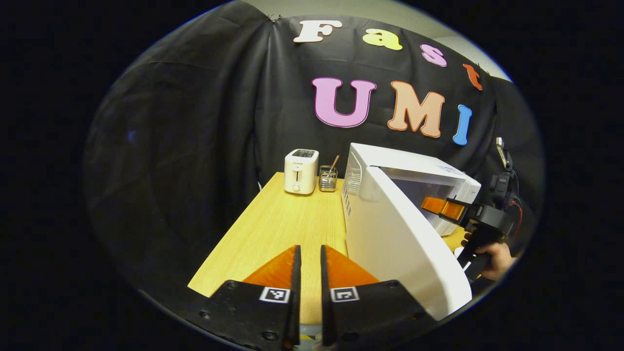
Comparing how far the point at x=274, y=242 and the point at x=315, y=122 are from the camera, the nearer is the point at x=274, y=242.
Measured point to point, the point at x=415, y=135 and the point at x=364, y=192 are 63 cm apart.
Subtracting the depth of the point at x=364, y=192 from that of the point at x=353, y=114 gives 39 cm.
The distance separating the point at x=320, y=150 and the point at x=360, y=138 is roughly 23 cm.
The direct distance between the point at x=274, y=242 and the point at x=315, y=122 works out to 67 cm.
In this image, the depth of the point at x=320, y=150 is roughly 83 cm.
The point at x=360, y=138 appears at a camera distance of 76 cm.
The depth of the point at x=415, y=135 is 66 cm.
